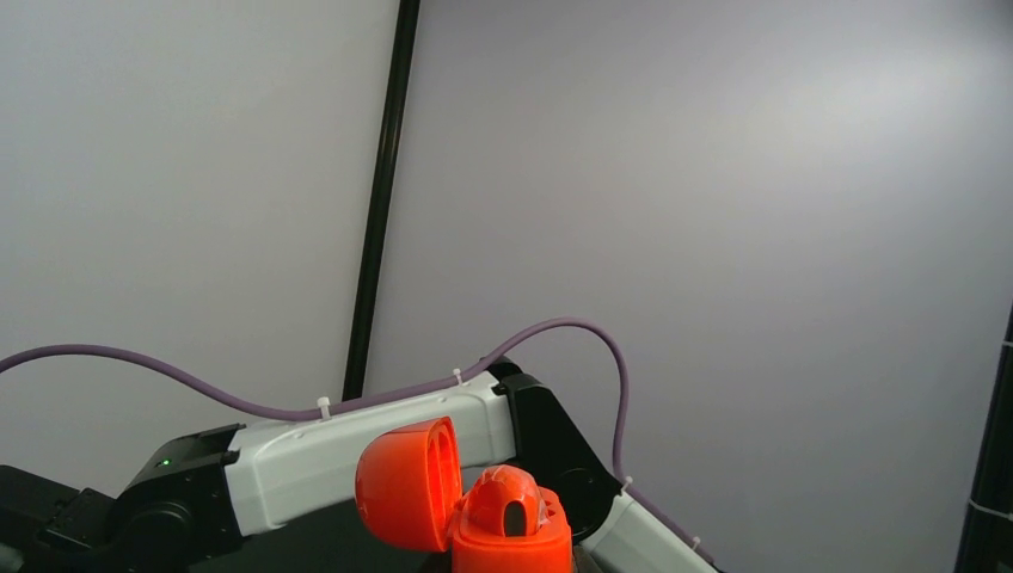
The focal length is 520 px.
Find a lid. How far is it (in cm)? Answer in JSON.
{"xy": [410, 490], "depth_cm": 8.9}
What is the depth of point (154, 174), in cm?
67.9
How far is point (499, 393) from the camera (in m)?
0.341
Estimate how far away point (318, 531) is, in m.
0.733
